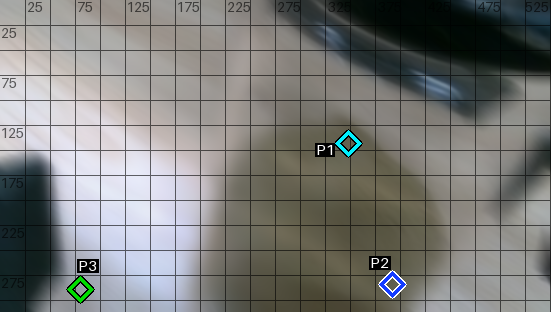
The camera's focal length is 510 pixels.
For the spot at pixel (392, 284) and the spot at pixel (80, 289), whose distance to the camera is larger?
the spot at pixel (80, 289)
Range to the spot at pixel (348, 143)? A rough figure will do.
3 in
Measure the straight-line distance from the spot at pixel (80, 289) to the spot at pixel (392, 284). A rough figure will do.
3 in
